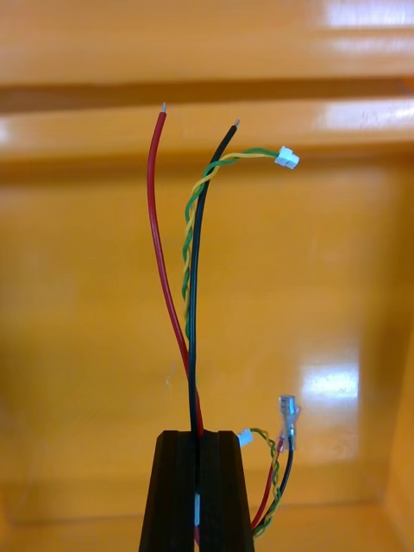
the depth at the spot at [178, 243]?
The depth is 200 millimeters.

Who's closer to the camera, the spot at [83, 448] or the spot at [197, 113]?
The spot at [197, 113] is closer.

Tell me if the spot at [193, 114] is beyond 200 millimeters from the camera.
Nope.

